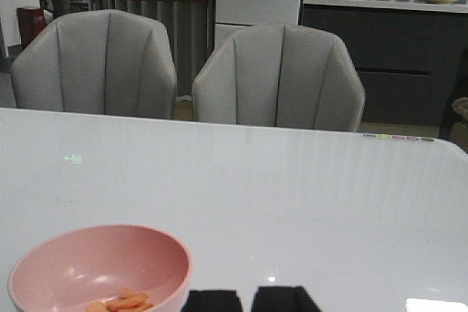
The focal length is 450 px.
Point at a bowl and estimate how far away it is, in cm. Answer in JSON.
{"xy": [98, 288], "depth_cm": 37.8}
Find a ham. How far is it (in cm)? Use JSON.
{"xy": [118, 306], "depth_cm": 35.8}
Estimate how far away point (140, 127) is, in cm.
86.2
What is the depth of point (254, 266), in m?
0.46
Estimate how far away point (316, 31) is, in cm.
129.2
